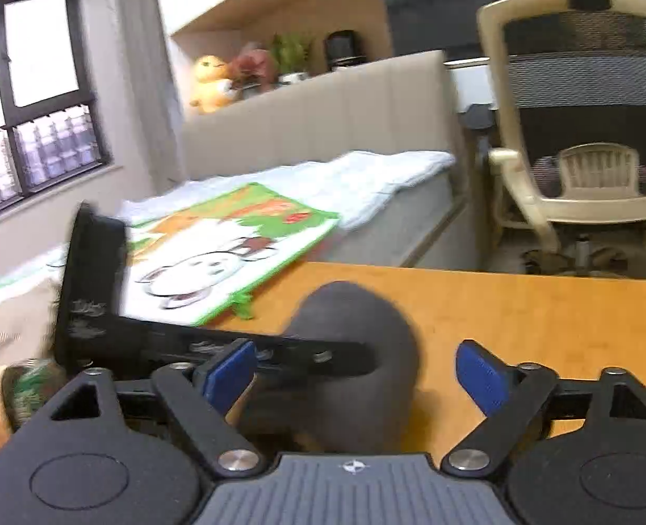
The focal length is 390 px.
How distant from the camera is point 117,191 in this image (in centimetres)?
252.3

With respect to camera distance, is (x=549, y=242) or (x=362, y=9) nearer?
(x=549, y=242)

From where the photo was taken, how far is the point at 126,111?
8.113ft

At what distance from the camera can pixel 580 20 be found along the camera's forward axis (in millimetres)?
528

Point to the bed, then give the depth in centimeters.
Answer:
(392, 181), 88.6 centimeters

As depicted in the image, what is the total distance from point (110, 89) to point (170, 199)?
157.5 cm

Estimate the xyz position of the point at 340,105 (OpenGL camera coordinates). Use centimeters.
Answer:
(5.7, 56.3, -133.1)

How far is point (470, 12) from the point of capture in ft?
4.145

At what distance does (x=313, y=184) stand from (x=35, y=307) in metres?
0.769

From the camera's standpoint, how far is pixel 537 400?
0.073m

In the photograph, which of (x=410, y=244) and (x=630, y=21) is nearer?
(x=630, y=21)

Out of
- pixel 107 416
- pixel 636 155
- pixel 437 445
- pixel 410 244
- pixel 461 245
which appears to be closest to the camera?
pixel 107 416

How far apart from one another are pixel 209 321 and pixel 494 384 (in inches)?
15.70

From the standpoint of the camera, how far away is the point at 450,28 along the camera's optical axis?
4.378 feet

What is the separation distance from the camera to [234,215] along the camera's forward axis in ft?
3.071

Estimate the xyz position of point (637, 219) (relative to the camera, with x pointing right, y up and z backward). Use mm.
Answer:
(677, 92, -645)

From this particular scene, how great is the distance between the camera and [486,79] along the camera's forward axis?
1.072 meters

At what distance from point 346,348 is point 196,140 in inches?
76.63
